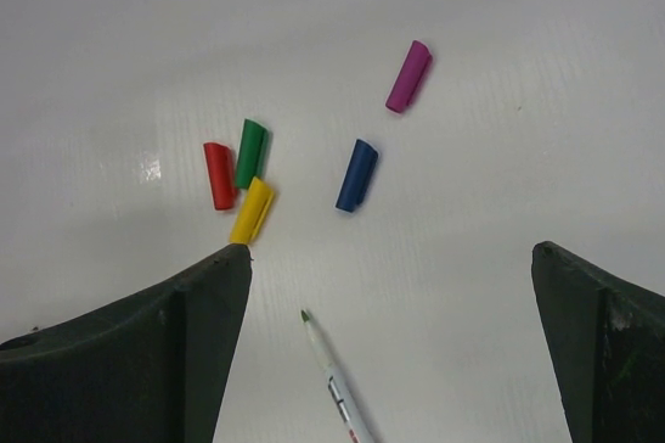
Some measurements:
**Which of the yellow cap at (259, 195) or the purple cap at (418, 56) has the larger y coordinate if y increases downward in the image?
Options: the yellow cap | the purple cap**
the yellow cap

**If the image were mirrored left-to-right, which side would the purple cap at (418, 56) be on relative to the yellow cap at (259, 195), right or left?
Options: left | right**
left

**Would pushing the yellow cap at (259, 195) toward the blue cap at (365, 156) send it rightward in this image?
Options: yes | no**
yes

**To drag a selection box from the center of the blue cap at (365, 156) to the center of the purple cap at (418, 56) in top-origin pixel coordinates, would the y displacement be negative or positive?
Options: negative | positive**
negative

